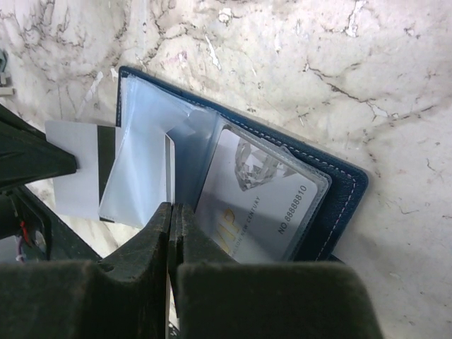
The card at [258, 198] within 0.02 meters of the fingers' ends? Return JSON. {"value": false}
